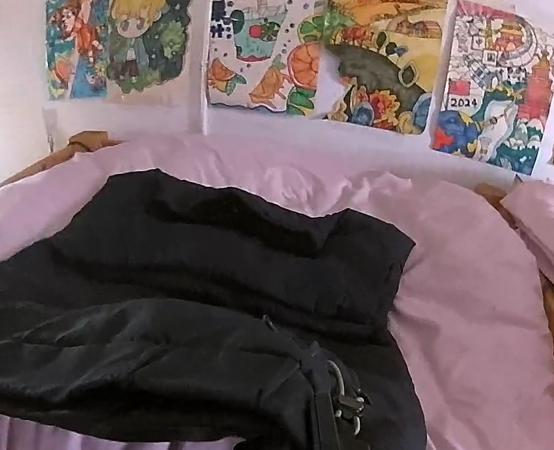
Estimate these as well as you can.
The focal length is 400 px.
estimated 3D distance, the spot at pixel 379,308 to the spot at pixel 420,139 ... 21.9 in
Euclidean the spot at pixel 408,227–the spot at pixel 142,154 ... 21.6 in
spatial distance the spot at pixel 328,200 to the pale pink rumpled duvet at 468,316 ... 14.8 in
